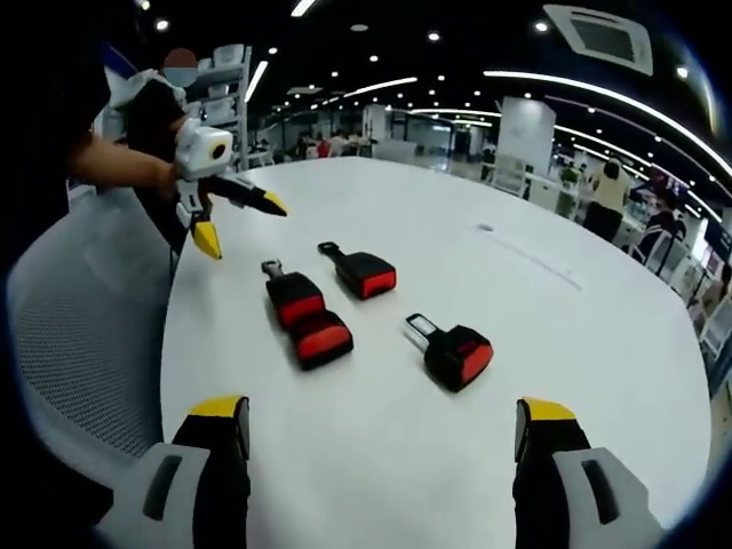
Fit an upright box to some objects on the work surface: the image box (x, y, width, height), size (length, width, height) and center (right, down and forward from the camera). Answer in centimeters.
1. black red seatbelt buckle: [406, 313, 87, 79]; [9.6, 4.8, 3.0]; [6.6, 6.4, 20.7] cm
2. black red seatbelt buckle: [288, 310, 65, 61]; [4.9, 3.9, 3.1]; [-4.1, 6.1, 20.6] cm

